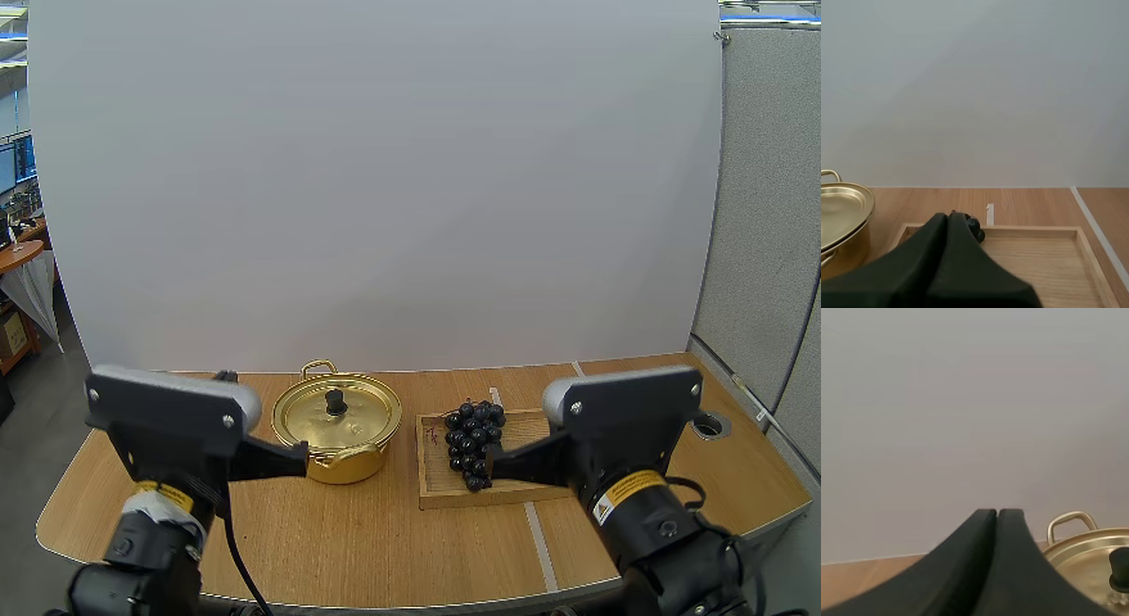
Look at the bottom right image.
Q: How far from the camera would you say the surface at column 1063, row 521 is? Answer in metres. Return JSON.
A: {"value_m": 0.390}
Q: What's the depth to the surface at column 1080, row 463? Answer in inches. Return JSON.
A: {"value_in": 18.6}
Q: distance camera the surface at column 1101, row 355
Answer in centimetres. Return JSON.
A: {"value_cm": 42.2}
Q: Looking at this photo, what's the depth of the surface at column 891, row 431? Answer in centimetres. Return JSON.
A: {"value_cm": 48.9}
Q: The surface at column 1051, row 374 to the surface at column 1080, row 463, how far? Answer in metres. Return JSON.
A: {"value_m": 0.118}
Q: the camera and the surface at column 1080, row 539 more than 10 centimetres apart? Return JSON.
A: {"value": true}
